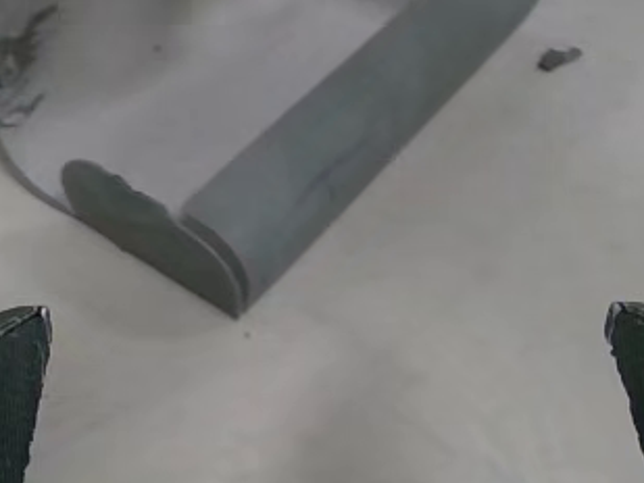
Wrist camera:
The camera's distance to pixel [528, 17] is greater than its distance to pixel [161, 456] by 11.3 cm.
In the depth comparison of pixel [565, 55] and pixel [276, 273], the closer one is pixel [276, 273].
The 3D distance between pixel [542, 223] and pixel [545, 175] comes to 1.9 cm.
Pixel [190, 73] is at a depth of 25.2 cm.
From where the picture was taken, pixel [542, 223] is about 22.0 cm away.
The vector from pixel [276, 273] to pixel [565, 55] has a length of 13.3 cm.
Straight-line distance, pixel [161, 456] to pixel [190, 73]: 12.8 cm.
